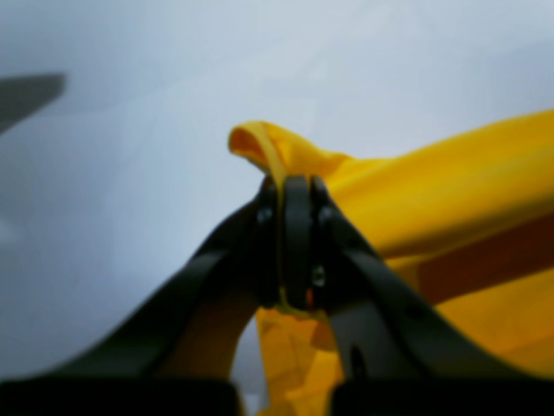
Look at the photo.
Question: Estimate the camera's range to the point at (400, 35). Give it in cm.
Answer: about 26.6 centimetres

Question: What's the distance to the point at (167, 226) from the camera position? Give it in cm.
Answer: about 24.4 centimetres

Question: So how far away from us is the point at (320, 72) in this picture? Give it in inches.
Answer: about 10.6 inches

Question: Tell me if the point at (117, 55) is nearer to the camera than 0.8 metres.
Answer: yes

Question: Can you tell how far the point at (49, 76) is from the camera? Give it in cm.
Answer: about 33.4 centimetres

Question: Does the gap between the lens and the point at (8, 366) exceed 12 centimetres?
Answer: yes

